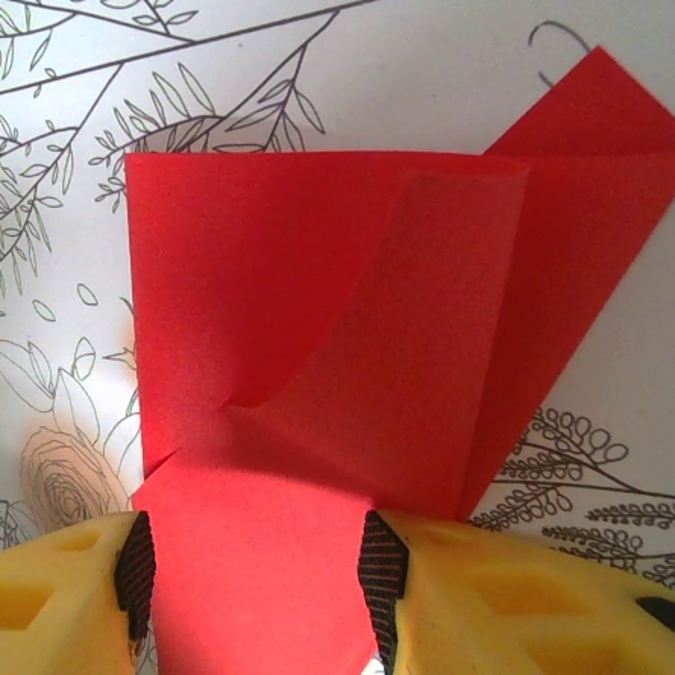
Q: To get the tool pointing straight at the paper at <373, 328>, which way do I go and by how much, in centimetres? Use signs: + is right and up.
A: (1.5, 3.5)
